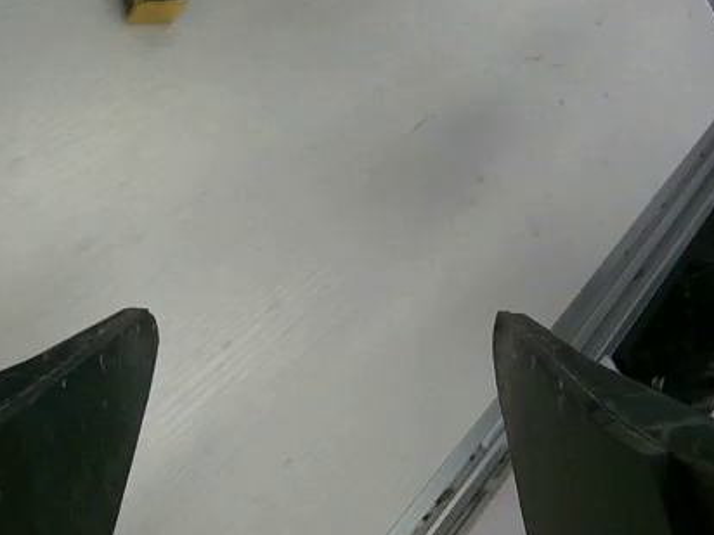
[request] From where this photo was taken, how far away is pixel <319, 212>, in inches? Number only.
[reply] 14.2
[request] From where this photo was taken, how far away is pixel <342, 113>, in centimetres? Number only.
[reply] 37.8
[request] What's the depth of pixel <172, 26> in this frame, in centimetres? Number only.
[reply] 32.9
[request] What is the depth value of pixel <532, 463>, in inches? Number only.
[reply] 4.7
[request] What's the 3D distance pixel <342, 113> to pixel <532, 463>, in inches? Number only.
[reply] 11.3
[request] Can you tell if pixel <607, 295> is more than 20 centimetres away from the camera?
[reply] Yes
